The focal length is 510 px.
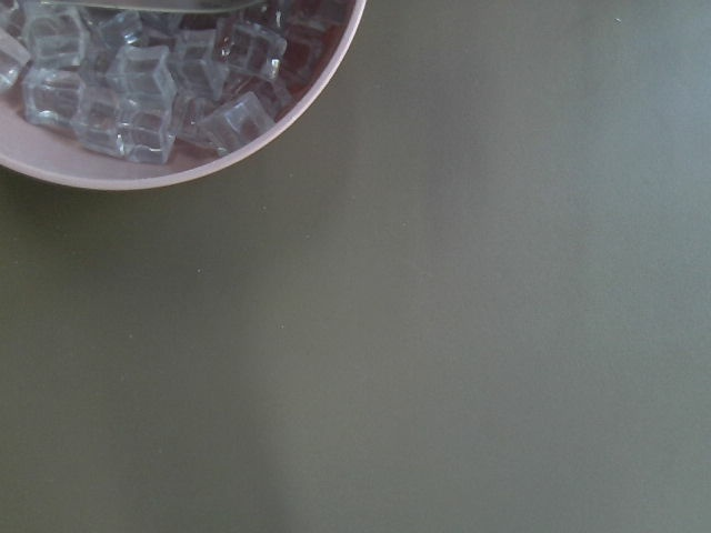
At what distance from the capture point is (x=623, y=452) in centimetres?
31.7

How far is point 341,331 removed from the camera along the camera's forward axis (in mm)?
302

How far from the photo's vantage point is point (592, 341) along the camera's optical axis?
1.020ft

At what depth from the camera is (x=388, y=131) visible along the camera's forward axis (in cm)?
29.6

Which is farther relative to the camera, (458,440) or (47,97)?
(458,440)

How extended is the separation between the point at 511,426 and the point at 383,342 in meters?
0.094

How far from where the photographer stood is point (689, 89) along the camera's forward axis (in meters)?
0.304

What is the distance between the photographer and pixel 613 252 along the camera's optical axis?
12.13 inches

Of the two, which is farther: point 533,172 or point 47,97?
point 533,172

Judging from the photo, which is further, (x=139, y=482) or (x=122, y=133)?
(x=139, y=482)

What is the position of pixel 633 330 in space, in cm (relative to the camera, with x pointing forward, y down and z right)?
(31.2, 4.0, 16.8)

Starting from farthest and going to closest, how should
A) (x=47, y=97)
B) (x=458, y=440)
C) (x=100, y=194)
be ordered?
(x=458, y=440) → (x=100, y=194) → (x=47, y=97)

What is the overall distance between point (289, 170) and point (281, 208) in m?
0.022

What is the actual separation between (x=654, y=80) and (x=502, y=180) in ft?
0.356

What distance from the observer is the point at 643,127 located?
304 millimetres

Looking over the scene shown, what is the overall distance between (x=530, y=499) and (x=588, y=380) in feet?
0.267

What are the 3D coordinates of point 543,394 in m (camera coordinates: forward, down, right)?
(0.311, 0.079, 0.113)

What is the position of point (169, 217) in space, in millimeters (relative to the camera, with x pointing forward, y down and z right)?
(292, -27, -107)

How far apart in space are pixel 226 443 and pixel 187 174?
175mm

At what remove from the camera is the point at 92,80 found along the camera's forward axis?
237 millimetres

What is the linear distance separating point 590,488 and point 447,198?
20.0 centimetres

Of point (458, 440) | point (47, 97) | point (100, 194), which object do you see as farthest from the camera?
point (458, 440)

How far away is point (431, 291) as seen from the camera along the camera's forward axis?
0.303 meters
